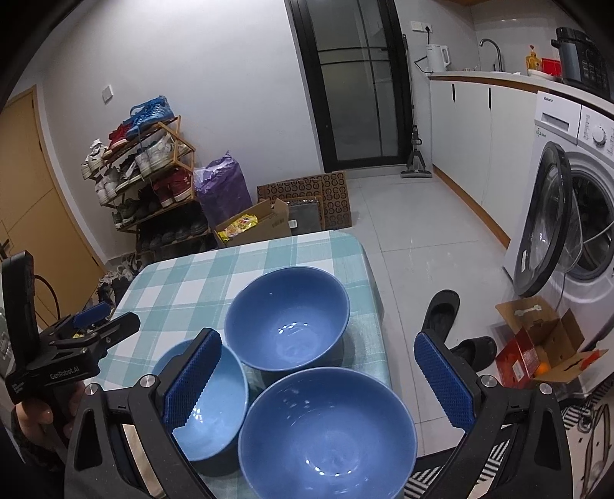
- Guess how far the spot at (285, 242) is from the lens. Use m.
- Relative to the camera, the spot at (285, 242) sits at a depth of 0.56 metres.
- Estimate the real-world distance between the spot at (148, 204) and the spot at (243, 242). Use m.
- The 3D distance between the spot at (148, 204) and the spot at (243, 242) comes to 0.69 metres.
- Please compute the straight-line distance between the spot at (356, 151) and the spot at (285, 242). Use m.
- The real-world distance between the spot at (356, 151) and the spot at (285, 242) is approximately 1.53 metres.
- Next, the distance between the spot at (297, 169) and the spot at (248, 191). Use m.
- A straight line from the spot at (297, 169) to the spot at (248, 191) would be 0.31 metres long.
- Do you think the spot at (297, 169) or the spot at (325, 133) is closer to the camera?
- When the spot at (297, 169) and the spot at (325, 133) are compared by distance to the camera, the closer is the spot at (297, 169).
